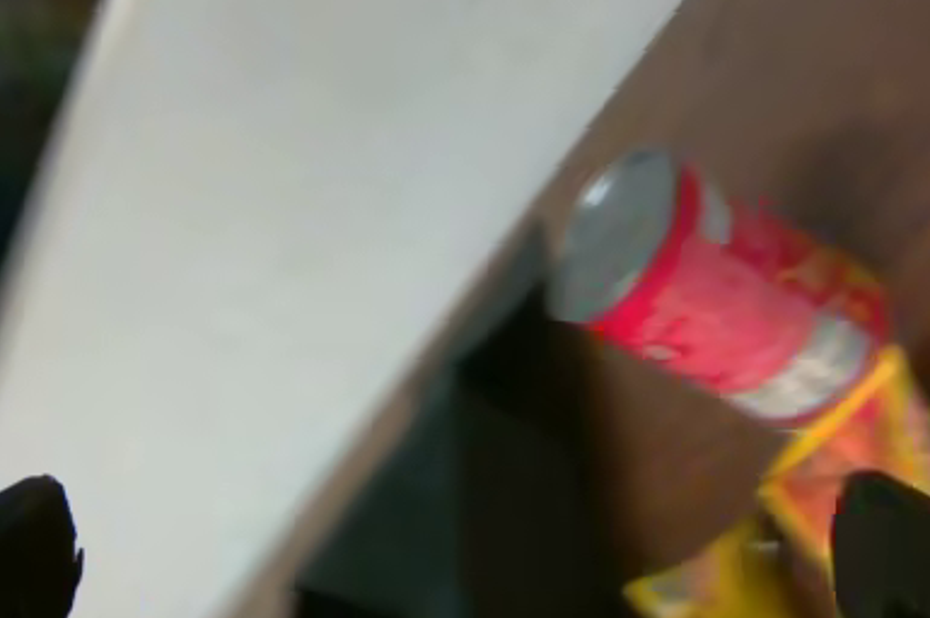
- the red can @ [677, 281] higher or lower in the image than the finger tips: Higher.
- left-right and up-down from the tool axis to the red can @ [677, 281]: 0.07 meters right and 0.04 meters down.
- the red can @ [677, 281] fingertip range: 0.17 meters.
